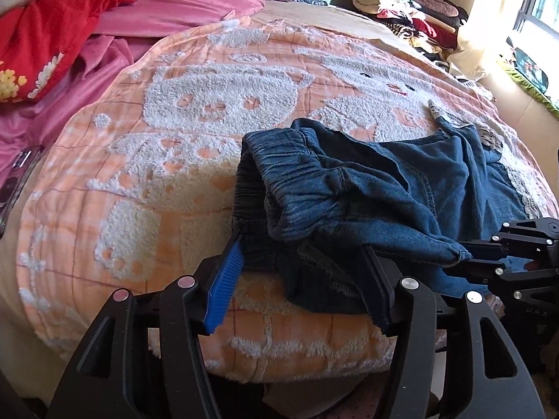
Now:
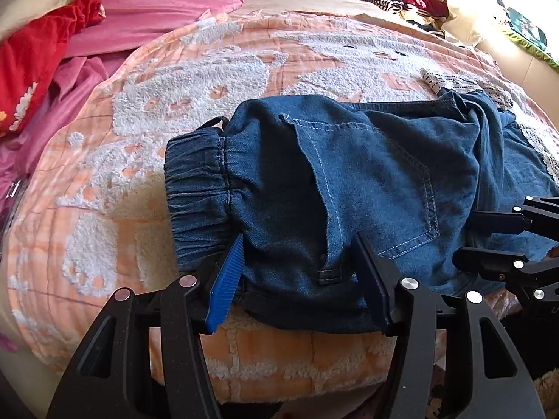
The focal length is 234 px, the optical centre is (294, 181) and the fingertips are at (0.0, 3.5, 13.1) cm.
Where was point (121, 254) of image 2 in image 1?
[163, 243]
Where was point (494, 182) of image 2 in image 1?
[480, 213]
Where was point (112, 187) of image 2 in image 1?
[154, 179]
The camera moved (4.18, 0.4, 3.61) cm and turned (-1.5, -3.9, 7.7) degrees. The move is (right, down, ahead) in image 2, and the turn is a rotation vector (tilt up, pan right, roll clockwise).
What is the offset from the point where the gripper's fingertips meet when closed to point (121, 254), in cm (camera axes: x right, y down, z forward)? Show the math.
Match in image 1: (163, 243)
Lens distortion: too large to triangulate
Depth ≈ 12.6 cm
Right of the camera ≈ -12.3 cm
Down from the camera ≈ 5.2 cm
From the fingertips = (right, down, depth) − fingertips = (-12.3, 5.2, 12.6) − (0.0, 3.5, 13.1) = (-12.3, 1.7, -0.5) cm
Between the fingers? no
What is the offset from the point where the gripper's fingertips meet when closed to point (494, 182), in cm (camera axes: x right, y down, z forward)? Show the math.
Match in image 1: (480, 213)
Lens distortion: too large to triangulate
Depth ≈ 16.0 cm
Right of the camera ≈ 18.8 cm
Down from the camera ≈ 0.1 cm
From the fingertips = (right, down, depth) − fingertips = (18.8, 0.1, 16.0) − (0.0, 3.5, 13.1) = (18.8, -3.4, 2.9) cm
Between the fingers? no
